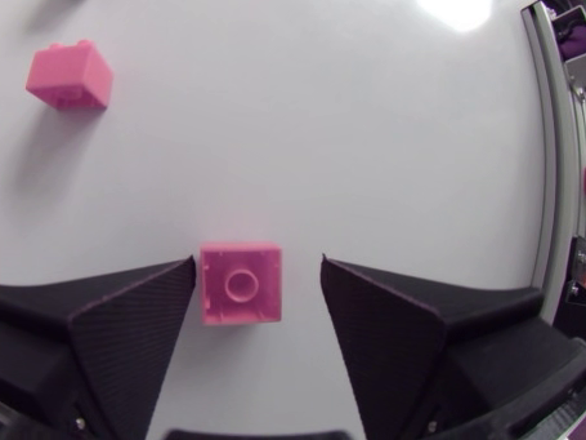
The pink duplo brick seen at (238, 263): how wide (cm)?
3.1cm.
What is the distance between the camera and the pink duplo brick seen at (238, 263) (cm)?
10.9cm.
